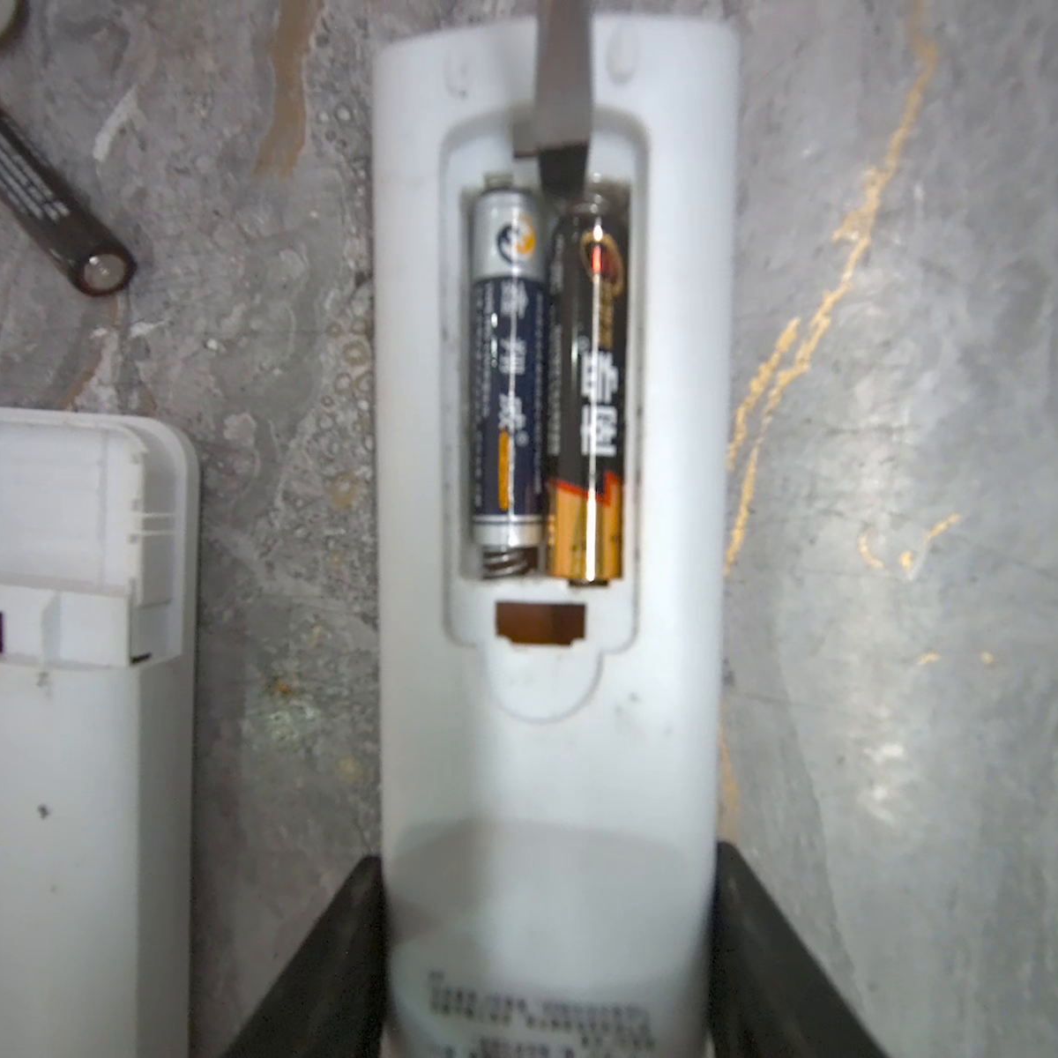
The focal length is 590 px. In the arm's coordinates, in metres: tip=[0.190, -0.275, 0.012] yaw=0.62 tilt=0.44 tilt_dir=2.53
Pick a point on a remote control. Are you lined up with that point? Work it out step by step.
Remote control: at (548, 733)
Where the gripper would land: (537, 889)
Error right in the picture ≈ 0.003 m
Error up in the picture ≈ 0.028 m
Picture right, in the arm's axes = (cos(yaw), sin(yaw)) = (cos(0.62), sin(0.62)) = (0.814, 0.581)
Picture up, in the arm's axes = (-sin(yaw), cos(yaw)) = (-0.581, 0.814)
Move = error right × picture right + error up × picture up = 0.003 × (0.814, 0.581) + 0.028 × (-0.581, 0.814) = (-0.014, 0.025) m
Goal = tip + move = (0.190, -0.275) + (-0.014, 0.025) = (0.176, -0.250) m
Length of the move = √((-0.014)² + 0.025²) = 0.029 m
Lined up (within 0.02 m)? 0.029 ≥ 0.02, so no
